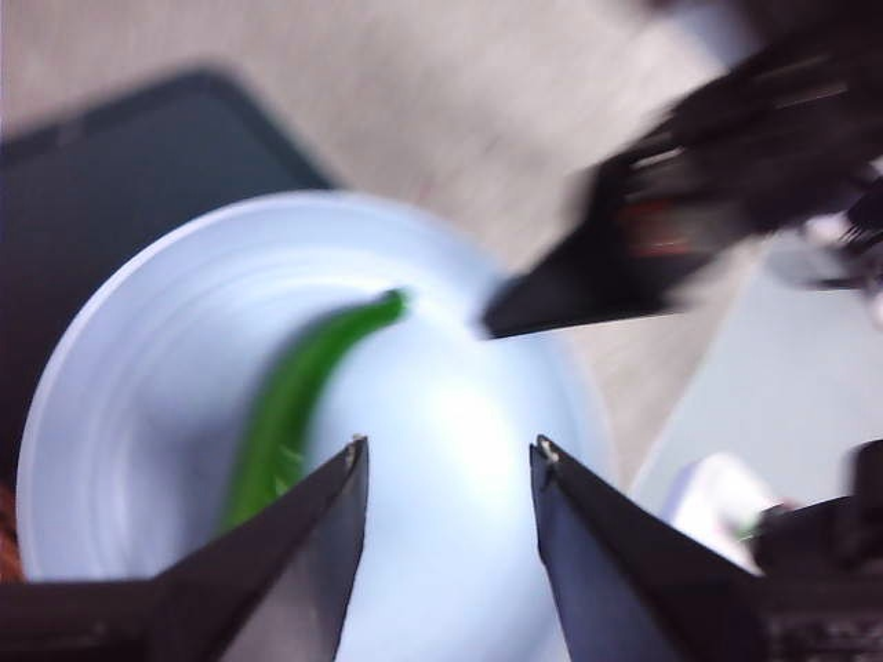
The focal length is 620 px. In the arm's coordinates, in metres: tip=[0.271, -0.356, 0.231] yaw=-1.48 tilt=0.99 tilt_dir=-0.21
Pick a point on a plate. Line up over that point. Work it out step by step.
Plate: pixel (458, 582)
Going straight down, the gripper lands at: (271, 611)
Error right in the picture ~ 0.067 m
Error up in the picture ~ 0.006 m
Picture right, in the arm's axes = (cos(yaw), sin(yaw)) = (cos(-1.48), sin(-1.48)) = (0.091, -0.996)
Picture up, in the arm's axes = (-sin(yaw), cos(yaw)) = (0.996, 0.091)
Move = error right * picture right + error up * picture up = 0.067 * (0.091, -0.996) + 0.006 * (0.996, 0.091) = (0.012, -0.066) m
Target = tip + move = (0.271, -0.356) + (0.012, -0.066) = (0.283, -0.422) m
Distance to move = sqrt(0.012**2 + (-0.066)**2) = 0.067 m
Lined up already (within 0.02 m)? 0.067 >= 0.02, so no
